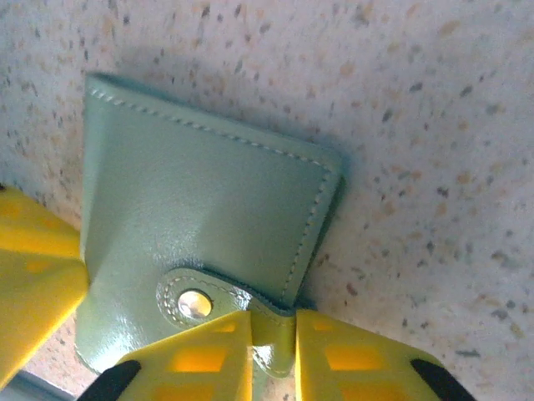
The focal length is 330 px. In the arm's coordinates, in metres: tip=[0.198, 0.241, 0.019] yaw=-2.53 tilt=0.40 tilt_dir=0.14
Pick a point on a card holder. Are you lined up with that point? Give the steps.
Card holder: pixel (199, 209)
Going straight down, the gripper lands at: (273, 325)
Offset right in the image ~ -0.019 m
Offset up in the image ~ 0.033 m
Image right, in the arm's axes = (cos(yaw), sin(yaw)) = (cos(-2.53), sin(-2.53)) = (-0.819, -0.574)
Image up, in the arm's axes = (-sin(yaw), cos(yaw)) = (0.574, -0.819)
Move = offset right * image right + offset up * image up = -0.019 * (-0.819, -0.574) + 0.033 * (0.574, -0.819) = (0.035, -0.016) m
New position = tip + move = (0.198, 0.241) + (0.035, -0.016) = (0.233, 0.225) m
Length of the move = sqrt(0.035**2 + (-0.016)**2) = 0.038 m
Lined up (within 0.02 m)? 0.038 >= 0.02, so no
